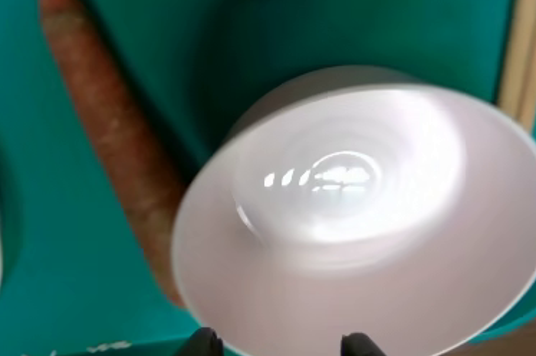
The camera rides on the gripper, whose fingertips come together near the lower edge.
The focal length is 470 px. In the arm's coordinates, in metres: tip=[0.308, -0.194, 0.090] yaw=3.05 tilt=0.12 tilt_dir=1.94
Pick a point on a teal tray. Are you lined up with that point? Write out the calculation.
Teal tray: at (216, 35)
Spot straight below the gripper: (267, 144)
Error right in the picture ≈ -0.017 m
Error up in the picture ≈ 0.040 m
Picture right, in the arm's axes = (cos(yaw), sin(yaw)) = (cos(3.05), sin(3.05)) = (-0.996, 0.091)
Picture up, in the arm's axes = (-sin(yaw), cos(yaw)) = (-0.091, -0.996)
Move = error right × picture right + error up × picture up = -0.017 × (-0.996, 0.091) + 0.040 × (-0.091, -0.996) = (0.013, -0.041) m
New position = tip + move = (0.308, -0.194) + (0.013, -0.041) = (0.321, -0.235) m
Length of the move = √(0.013² + (-0.041)²) = 0.043 m
Lined up (within 0.02 m)? 0.043 ≥ 0.02, so no
